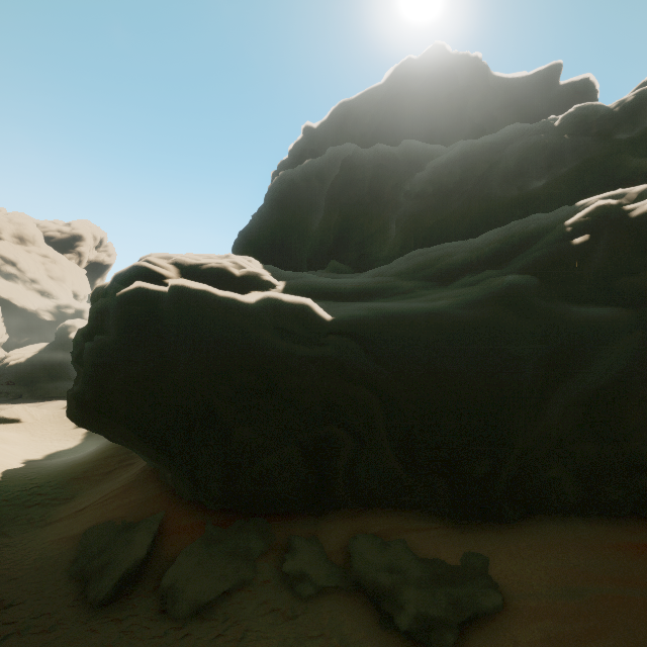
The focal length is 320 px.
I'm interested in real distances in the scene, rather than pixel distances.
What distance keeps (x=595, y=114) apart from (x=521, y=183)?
4858 millimetres

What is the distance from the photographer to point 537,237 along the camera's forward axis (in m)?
11.9

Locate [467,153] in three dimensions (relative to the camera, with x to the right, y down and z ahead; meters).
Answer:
(9.86, -11.66, 22.14)

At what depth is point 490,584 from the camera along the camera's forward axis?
23.4 feet

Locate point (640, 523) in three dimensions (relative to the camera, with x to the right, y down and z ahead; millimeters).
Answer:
(7646, 4817, 7805)

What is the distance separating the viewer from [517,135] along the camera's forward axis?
21844 mm

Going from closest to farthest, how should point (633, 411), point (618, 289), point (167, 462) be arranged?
point (633, 411)
point (618, 289)
point (167, 462)

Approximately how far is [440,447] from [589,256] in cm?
740

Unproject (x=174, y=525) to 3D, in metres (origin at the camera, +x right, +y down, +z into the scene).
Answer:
(-4.82, 6.52, 10.46)

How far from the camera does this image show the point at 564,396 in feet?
27.1

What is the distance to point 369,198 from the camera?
26375mm

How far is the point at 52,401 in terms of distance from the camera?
4328 cm

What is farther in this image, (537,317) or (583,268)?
(583,268)

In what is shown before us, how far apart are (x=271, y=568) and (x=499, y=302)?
9688 millimetres

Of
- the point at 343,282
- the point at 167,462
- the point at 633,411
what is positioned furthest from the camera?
the point at 343,282

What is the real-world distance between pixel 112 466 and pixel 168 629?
11.5 metres

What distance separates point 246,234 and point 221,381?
23.1m

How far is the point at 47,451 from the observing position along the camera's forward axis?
25.3m

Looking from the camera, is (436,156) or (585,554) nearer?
(585,554)

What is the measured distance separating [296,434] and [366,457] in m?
2.33

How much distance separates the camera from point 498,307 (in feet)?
27.4

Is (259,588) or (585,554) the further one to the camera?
(259,588)

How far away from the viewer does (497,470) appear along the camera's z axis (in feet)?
25.9
